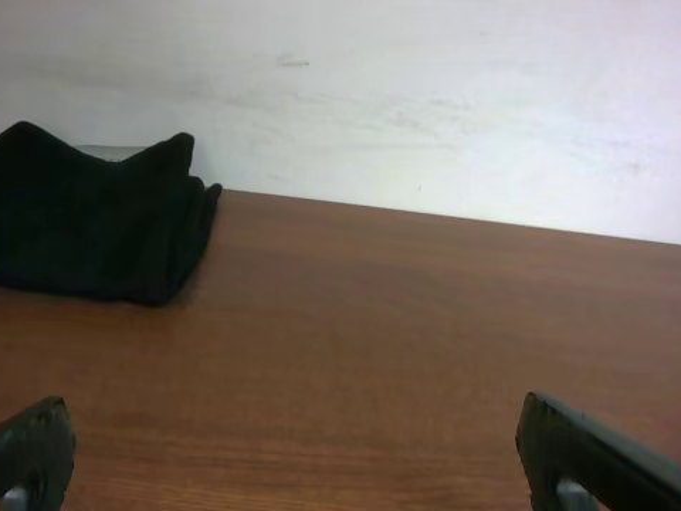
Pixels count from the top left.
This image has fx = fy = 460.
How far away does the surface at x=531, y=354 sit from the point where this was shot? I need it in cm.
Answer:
41.2 cm
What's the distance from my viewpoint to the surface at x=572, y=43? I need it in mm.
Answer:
554 mm
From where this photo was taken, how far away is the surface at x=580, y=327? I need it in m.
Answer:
0.460 m
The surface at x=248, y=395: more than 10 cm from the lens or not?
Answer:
yep
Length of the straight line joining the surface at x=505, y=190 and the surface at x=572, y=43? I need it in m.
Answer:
0.186 m
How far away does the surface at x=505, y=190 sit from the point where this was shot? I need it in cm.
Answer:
64.0 cm
